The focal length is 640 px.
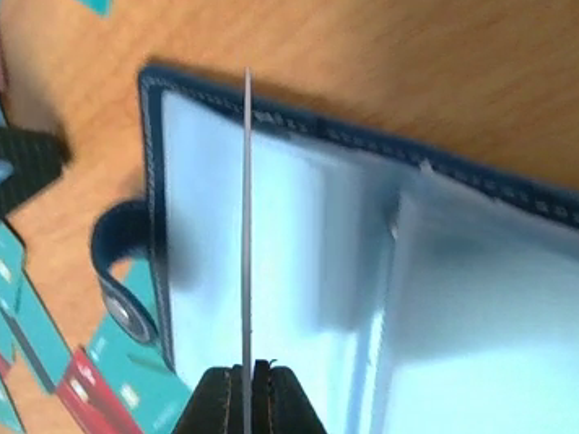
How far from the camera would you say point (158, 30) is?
154mm

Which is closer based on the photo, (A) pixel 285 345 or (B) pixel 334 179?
(B) pixel 334 179

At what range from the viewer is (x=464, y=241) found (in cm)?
10.9

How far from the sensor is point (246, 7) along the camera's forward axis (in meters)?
0.134

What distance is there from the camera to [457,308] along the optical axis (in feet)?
0.377

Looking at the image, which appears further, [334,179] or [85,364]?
[85,364]

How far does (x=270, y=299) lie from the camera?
0.152 metres

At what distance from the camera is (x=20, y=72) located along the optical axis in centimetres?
20.6

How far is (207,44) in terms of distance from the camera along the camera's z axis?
14.6 centimetres

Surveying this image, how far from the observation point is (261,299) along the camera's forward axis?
0.510ft

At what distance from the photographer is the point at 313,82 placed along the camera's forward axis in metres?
0.131

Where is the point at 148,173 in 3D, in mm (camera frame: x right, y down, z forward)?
(-38, -12, 171)

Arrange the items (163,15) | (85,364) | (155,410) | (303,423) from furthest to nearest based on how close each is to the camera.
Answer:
(85,364), (155,410), (163,15), (303,423)

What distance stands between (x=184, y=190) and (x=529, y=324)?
0.290ft

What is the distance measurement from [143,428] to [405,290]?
0.169m

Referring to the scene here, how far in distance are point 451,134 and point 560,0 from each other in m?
0.029

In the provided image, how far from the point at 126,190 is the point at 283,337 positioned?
2.83 inches

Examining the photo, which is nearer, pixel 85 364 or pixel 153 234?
pixel 153 234

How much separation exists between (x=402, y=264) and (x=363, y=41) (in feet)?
0.138

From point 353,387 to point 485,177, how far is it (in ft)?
0.186

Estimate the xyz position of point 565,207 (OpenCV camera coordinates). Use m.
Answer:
(0.044, -0.002, 0.105)

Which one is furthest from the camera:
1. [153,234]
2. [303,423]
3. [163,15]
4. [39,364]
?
[39,364]

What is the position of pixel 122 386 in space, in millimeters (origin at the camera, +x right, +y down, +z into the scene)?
(-65, 65, 249)
